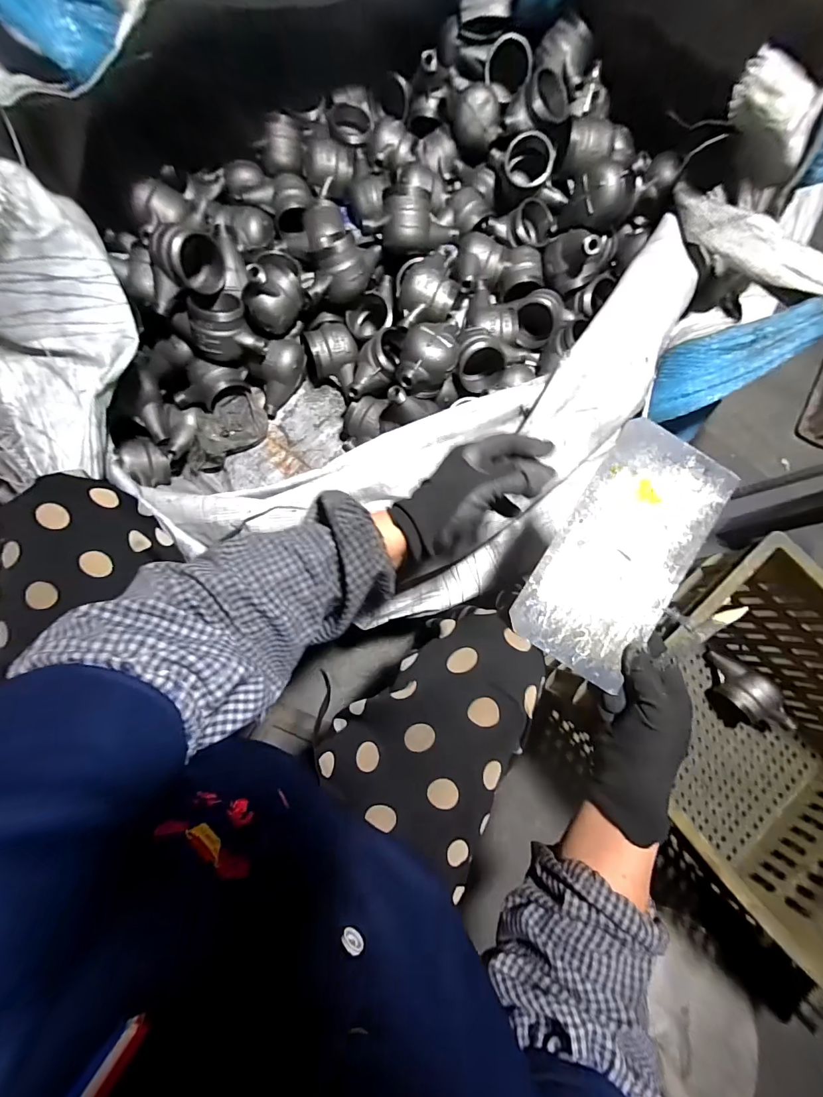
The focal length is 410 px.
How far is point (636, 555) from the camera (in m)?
0.371
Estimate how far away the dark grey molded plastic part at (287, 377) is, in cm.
72.1
